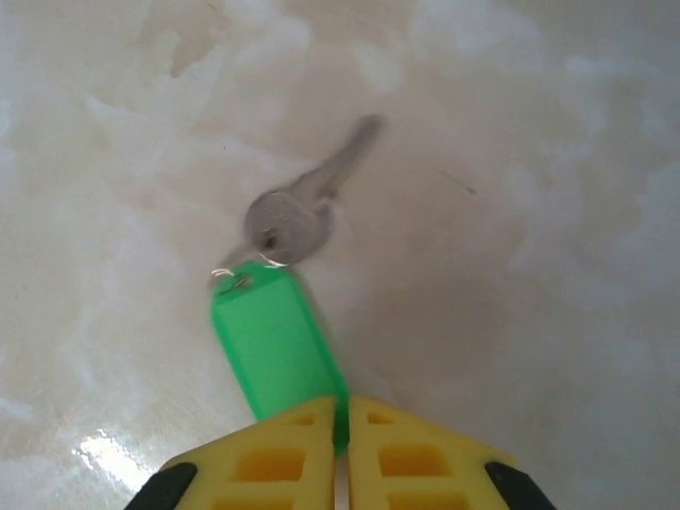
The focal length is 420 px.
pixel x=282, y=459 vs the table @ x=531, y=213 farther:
The table @ x=531, y=213
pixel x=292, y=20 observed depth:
100 mm
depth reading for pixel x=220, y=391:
98 mm
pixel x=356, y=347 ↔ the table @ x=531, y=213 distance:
50 mm
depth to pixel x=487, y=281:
94 mm
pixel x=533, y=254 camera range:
93 mm
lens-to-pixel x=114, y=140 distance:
102 mm
